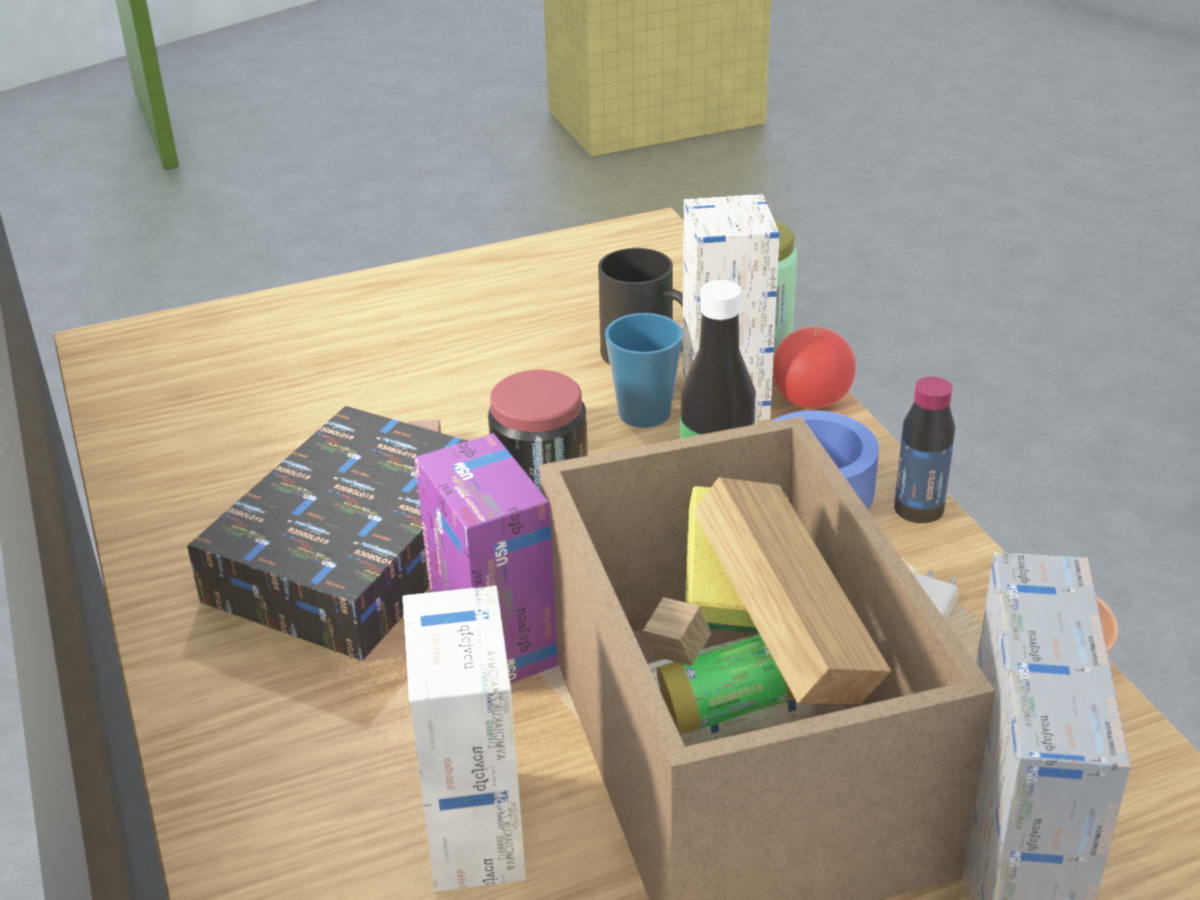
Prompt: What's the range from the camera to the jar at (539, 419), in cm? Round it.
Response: Approx. 128 cm.

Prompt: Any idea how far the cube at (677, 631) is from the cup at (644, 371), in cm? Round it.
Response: Approx. 44 cm.

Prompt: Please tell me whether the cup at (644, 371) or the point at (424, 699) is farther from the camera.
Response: The cup at (644, 371).

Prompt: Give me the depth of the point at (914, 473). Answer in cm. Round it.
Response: Approx. 128 cm.

